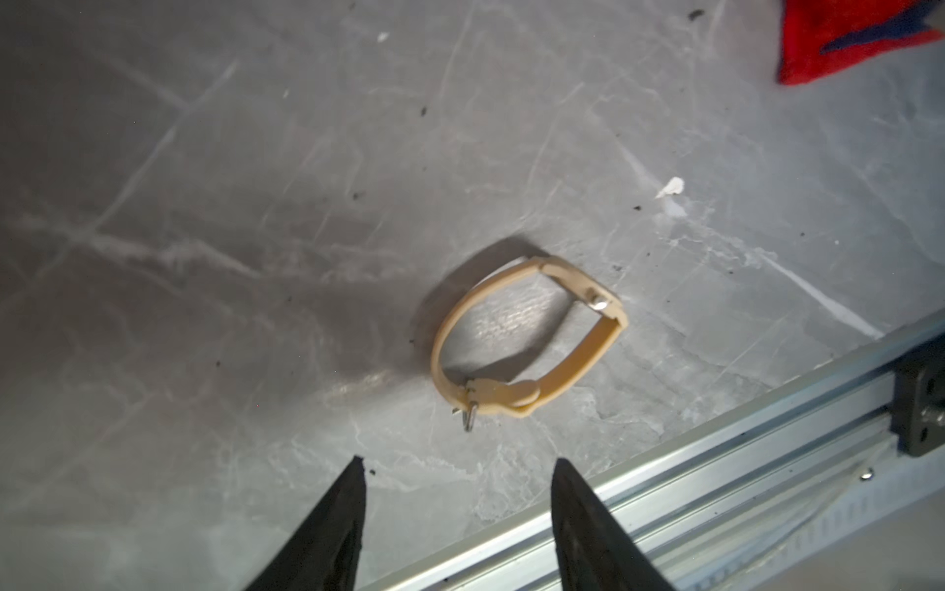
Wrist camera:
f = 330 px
Operator: Would you say the beige watch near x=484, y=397 is less than 60mm from the gripper's fingertips? (Y/N)
Robot: Y
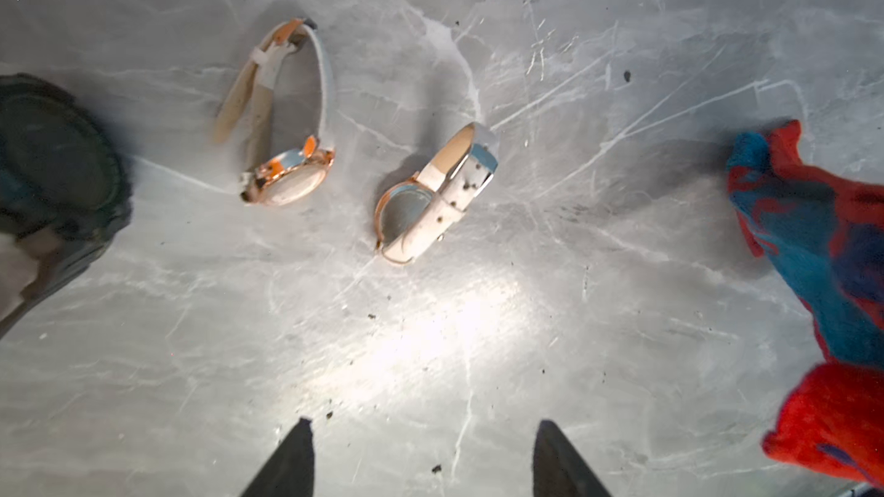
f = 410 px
Operator: Would you say the black watch is less than 50mm from the gripper's fingertips? (Y/N)
Robot: N
